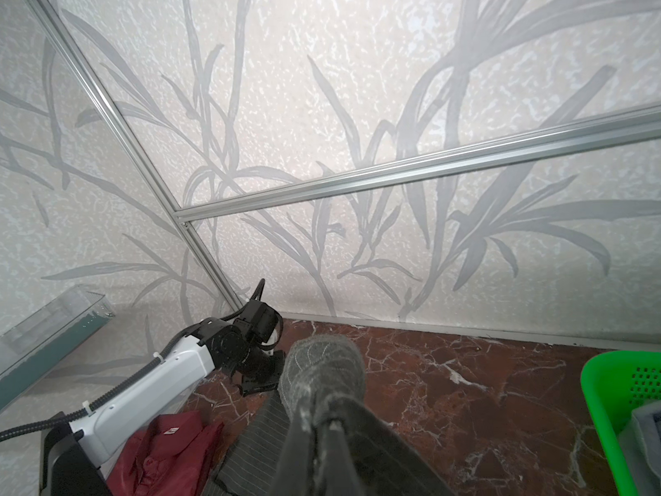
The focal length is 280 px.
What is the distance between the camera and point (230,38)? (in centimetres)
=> ~49.5 cm
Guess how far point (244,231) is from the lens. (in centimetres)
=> ~78.3 cm
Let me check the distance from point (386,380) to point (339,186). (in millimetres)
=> ~404 mm
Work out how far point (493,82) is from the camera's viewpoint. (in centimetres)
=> ~41.0 cm
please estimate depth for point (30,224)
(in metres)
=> ~0.553 m
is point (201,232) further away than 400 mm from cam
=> Yes
